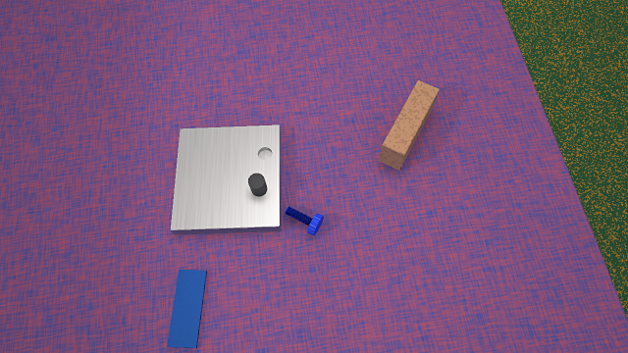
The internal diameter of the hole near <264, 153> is 1.3 centimeters.
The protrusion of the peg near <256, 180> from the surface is 1.9 centimeters.
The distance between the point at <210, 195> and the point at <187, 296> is 8.8 centimeters.
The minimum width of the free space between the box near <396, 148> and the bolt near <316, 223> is 7.7 centimeters.
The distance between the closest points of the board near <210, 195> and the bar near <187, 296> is 3.2 centimeters.
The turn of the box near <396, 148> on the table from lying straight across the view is 61°.
